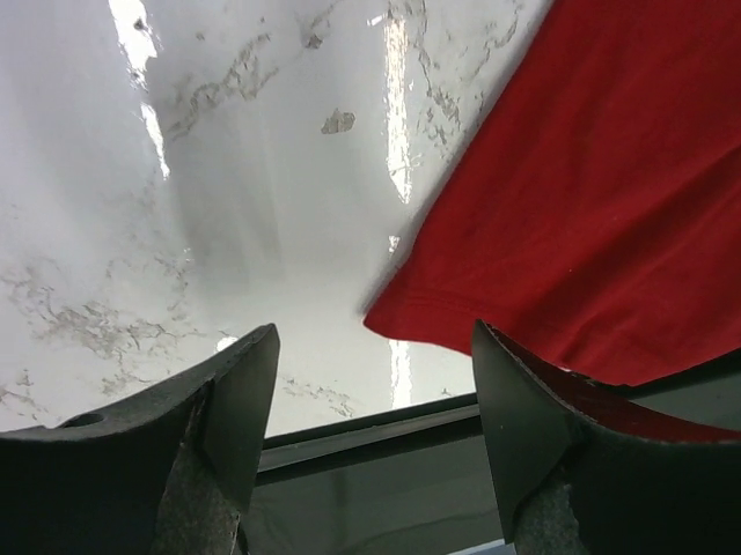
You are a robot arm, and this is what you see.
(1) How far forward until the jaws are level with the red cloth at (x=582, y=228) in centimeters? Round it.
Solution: 6
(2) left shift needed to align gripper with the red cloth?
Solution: no
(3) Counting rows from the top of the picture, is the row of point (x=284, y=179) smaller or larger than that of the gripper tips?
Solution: smaller
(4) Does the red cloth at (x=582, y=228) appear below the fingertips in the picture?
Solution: no
